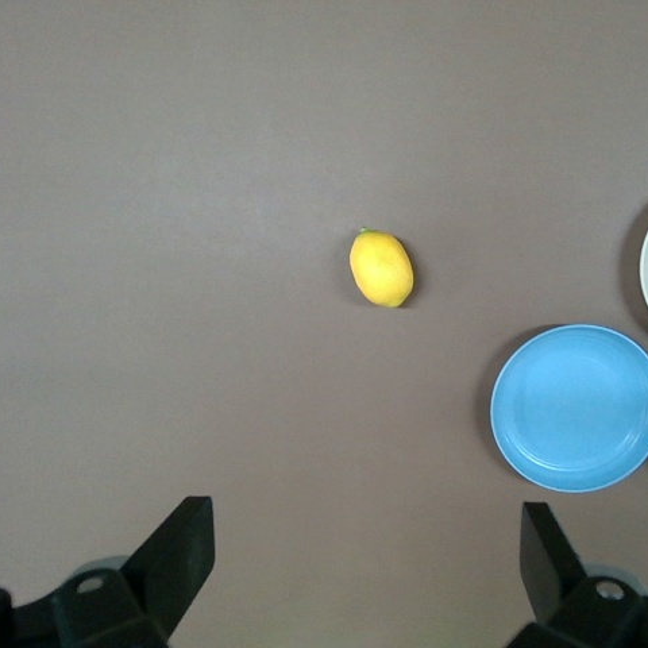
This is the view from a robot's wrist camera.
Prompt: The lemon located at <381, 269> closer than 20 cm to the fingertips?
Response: nope

